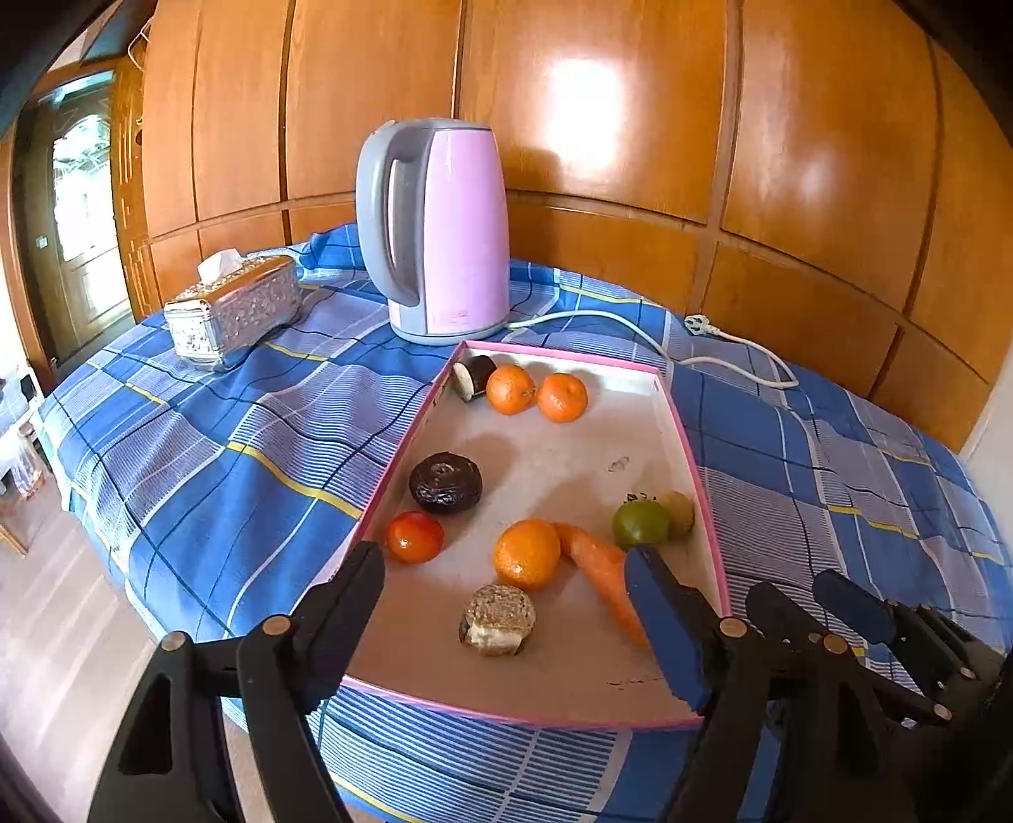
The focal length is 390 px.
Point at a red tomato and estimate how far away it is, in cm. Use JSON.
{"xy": [415, 537], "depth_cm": 19.2}
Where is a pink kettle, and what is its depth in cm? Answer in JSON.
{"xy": [437, 228], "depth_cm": 32.9}
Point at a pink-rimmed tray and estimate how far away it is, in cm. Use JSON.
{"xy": [558, 456], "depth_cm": 27.9}
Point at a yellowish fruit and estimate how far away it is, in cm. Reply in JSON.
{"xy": [679, 513], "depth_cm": 21.4}
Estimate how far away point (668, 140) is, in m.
0.373
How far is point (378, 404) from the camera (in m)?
0.319
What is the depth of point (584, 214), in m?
0.480
